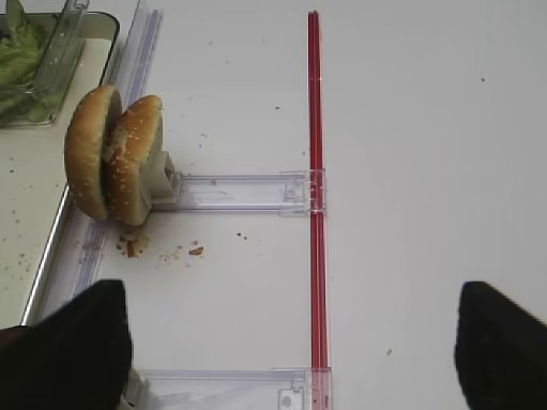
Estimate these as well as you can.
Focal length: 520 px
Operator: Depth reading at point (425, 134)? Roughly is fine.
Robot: About 43 cm.
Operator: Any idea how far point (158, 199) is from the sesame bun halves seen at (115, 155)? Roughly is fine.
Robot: About 7 cm.
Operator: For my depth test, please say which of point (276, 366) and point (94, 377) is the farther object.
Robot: Point (276, 366).
